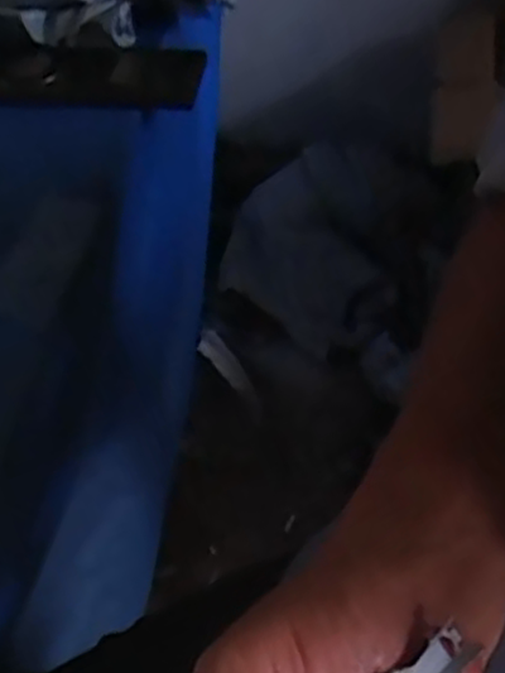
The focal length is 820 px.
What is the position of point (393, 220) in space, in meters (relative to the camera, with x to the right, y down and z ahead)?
(0.177, -0.143, 1.117)

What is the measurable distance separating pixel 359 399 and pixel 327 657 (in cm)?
91.0

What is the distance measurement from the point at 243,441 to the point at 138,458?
41.6cm

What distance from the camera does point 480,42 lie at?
0.99m

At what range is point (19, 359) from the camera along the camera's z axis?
0.44 meters

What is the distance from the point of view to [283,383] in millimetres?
1111

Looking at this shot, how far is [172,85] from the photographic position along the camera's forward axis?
0.61m

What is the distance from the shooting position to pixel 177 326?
0.75 meters

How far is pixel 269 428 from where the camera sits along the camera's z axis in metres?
1.10

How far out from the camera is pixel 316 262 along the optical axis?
1.12 metres

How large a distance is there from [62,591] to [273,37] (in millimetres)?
734

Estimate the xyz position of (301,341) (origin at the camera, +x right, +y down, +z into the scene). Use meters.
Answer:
(0.063, 0.011, 1.125)

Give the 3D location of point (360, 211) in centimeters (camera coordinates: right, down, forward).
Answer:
(13.5, -15.4, 111.3)

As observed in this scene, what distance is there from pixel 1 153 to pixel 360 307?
65.8cm

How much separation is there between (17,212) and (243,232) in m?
0.61

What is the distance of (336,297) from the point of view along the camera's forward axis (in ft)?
3.69

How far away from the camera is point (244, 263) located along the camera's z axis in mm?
1106

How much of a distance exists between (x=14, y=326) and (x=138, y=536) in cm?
30.0
